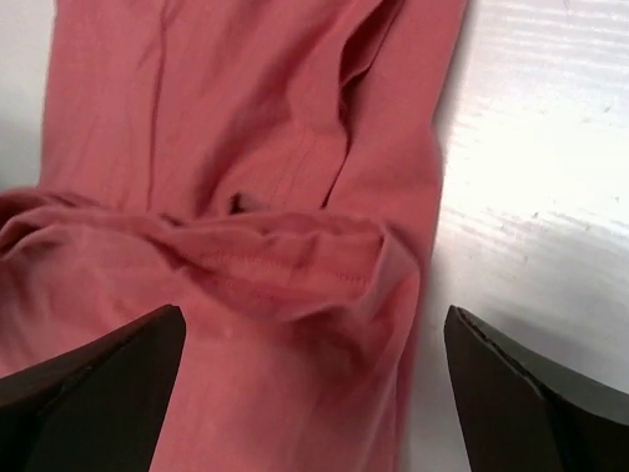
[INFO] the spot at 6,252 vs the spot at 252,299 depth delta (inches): 2.4
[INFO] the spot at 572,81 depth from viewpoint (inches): 7.0
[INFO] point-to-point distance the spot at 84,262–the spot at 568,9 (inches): 9.5
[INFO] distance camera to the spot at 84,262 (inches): 9.8
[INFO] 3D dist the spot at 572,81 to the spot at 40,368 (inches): 7.5
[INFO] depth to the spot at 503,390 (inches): 3.8
